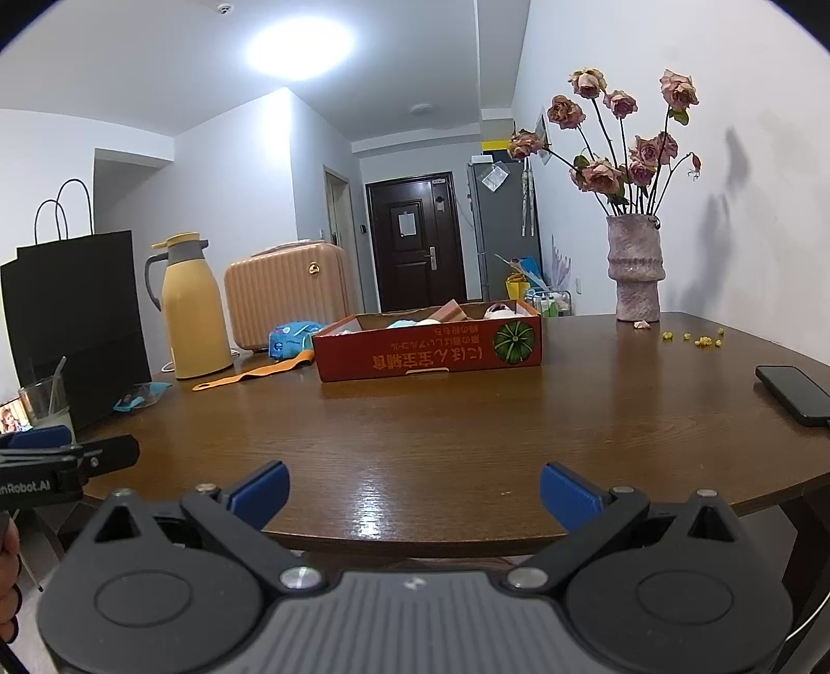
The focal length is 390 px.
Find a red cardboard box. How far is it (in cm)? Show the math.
Location: (370, 352)
Edge pixels: (314, 349), (541, 331)
Apparent size = √((541 - 314)² + (349 - 331)²) = 228 px
Actual size ≈ 32.4 cm
Distance from the camera = focal length × actual size / apparent size = 390 × 32.4 / 228 = 55.4 cm
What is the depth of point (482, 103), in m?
3.124
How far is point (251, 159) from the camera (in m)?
2.729
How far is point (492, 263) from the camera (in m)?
3.166
